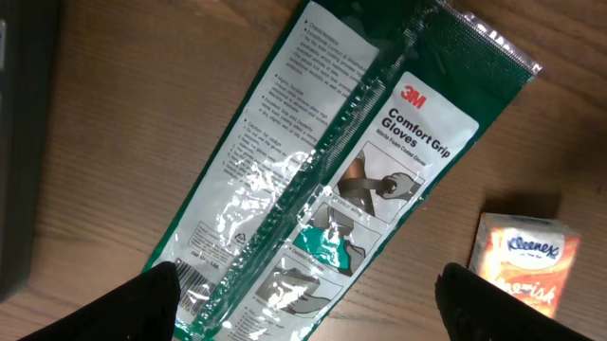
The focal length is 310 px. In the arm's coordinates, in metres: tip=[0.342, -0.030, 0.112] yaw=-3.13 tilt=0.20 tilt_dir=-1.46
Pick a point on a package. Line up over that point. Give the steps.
Package: pixel (391, 77)
Spot straight below the gripper: (307, 182)
Gap right in the picture ~ 0.048 m
Gap up in the picture ~ 0.065 m
Picture right, in the arm's axes = (cos(yaw), sin(yaw)) = (cos(-3.13), sin(-3.13)) = (-1.000, -0.012)
Picture up, in the arm's axes = (-sin(yaw), cos(yaw)) = (0.012, -1.000)
Move = gap right * picture right + gap up * picture up = 0.048 * (-1.000, -0.012) + 0.065 * (0.012, -1.000) = (-0.047, -0.066) m
New position = tip + move = (0.342, -0.030) + (-0.047, -0.066) = (0.295, -0.096) m
Length of the move = sqrt((-0.047)**2 + (-0.066)**2) = 0.081 m
Lined up before moving (within 0.02 m)? 0.081 >= 0.02, so no
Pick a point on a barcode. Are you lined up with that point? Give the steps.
Barcode: pixel (196, 287)
Spot straight below the gripper: (307, 182)
Gap right in the picture ~ -0.080 m
Gap up in the picture ~ -0.083 m
Picture right, in the arm's axes = (cos(yaw), sin(yaw)) = (cos(-3.13), sin(-3.13)) = (-1.000, -0.012)
Picture up, in the arm's axes = (-sin(yaw), cos(yaw)) = (0.012, -1.000)
Move = gap right * picture right + gap up * picture up = -0.080 * (-1.000, -0.012) + (-0.083) * (0.012, -1.000) = (0.079, 0.084) m
New position = tip + move = (0.342, -0.030) + (0.079, 0.084) = (0.421, 0.054) m
Length of the move = sqrt(0.079**2 + 0.084**2) = 0.115 m
Lined up (within 0.02 m)? 0.115 >= 0.02, so no
